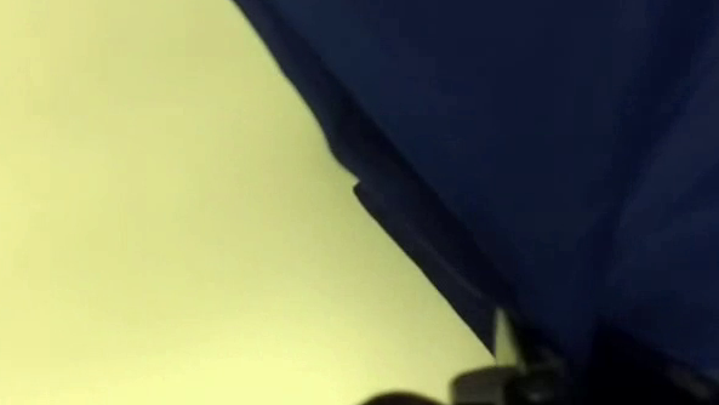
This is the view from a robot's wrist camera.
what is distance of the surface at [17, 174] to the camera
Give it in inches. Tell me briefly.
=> The distance from the camera to the surface at [17, 174] is 11.9 in.
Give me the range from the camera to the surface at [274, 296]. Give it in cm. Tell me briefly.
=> The surface at [274, 296] sits 29.0 cm from the camera.
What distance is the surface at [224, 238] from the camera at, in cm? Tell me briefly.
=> The surface at [224, 238] appears at a camera distance of 29.0 cm.
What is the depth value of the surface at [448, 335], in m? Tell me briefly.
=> Seen from the camera, the surface at [448, 335] lies at a depth of 0.279 m.
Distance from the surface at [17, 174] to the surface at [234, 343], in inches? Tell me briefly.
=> The distance separating the surface at [234, 343] and the surface at [17, 174] is roughly 3.6 in.
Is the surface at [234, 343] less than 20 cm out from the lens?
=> No
